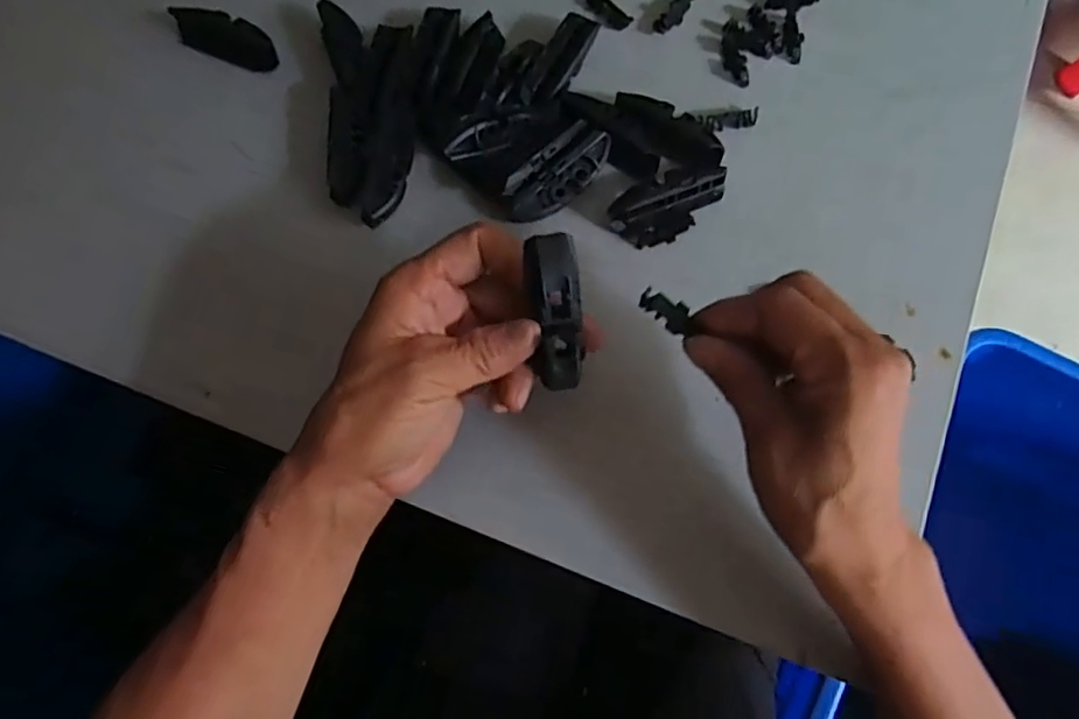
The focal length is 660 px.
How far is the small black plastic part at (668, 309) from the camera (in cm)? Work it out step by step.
Endpoints: (642, 292), (692, 330)
Physical size ~ 2.6 cm
Apparent size = sqrt((692 - 642)**2 + (330 - 292)**2) = 63 px
Depth = focal length * physical size / apparent size = 660 * 2.6 / 63 = 27.2 cm
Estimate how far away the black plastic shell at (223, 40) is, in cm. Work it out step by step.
Endpoints: (167, 12), (277, 54)
Physical size ~ 7.1 cm
Apparent size = sqrt((277 - 167)**2 + (54 - 12)**2) = 118 px
Depth = focal length * physical size / apparent size = 660 * 7.1 / 118 = 39.7 cm
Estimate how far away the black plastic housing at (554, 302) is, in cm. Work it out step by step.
Endpoints: (548, 233), (560, 390)
Physical size ~ 6.5 cm
Apparent size = sqrt((560 - 548)**2 + (390 - 233)**2) = 157 px
Depth = focal length * physical size / apparent size = 660 * 6.5 / 157 = 27.3 cm
